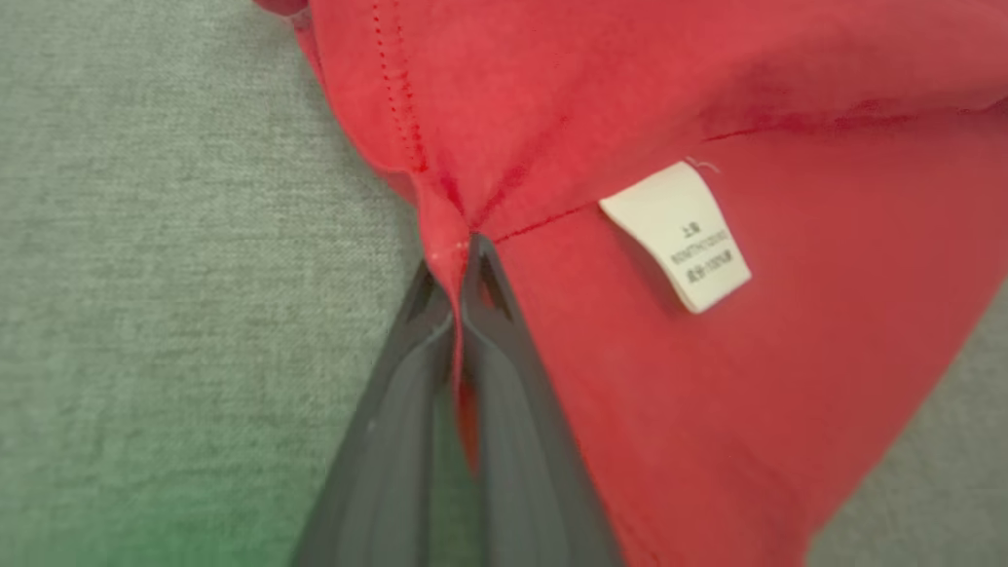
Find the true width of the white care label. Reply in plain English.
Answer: Maybe 3.4 cm.
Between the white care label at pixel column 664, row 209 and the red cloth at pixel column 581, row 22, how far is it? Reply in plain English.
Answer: Close to 5.0 cm.
